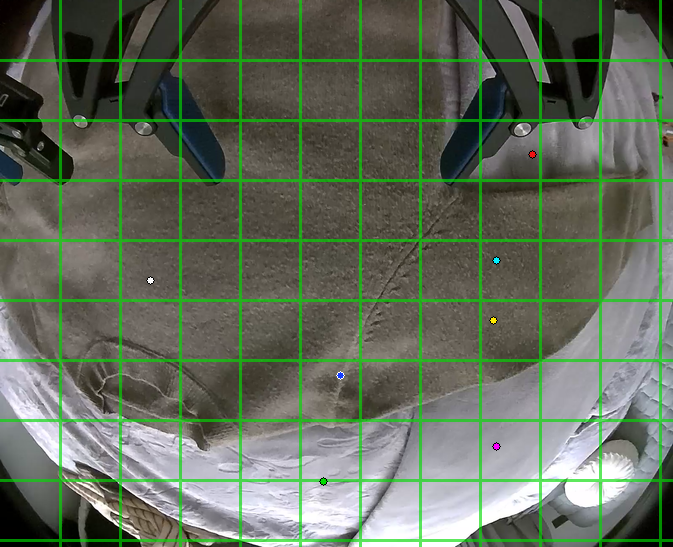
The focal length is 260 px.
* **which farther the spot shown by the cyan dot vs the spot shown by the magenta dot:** the spot shown by the magenta dot
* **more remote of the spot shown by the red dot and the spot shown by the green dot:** the spot shown by the green dot
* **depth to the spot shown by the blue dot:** 15.6 cm
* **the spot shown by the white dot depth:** 12.5 cm
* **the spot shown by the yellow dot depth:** 14.9 cm
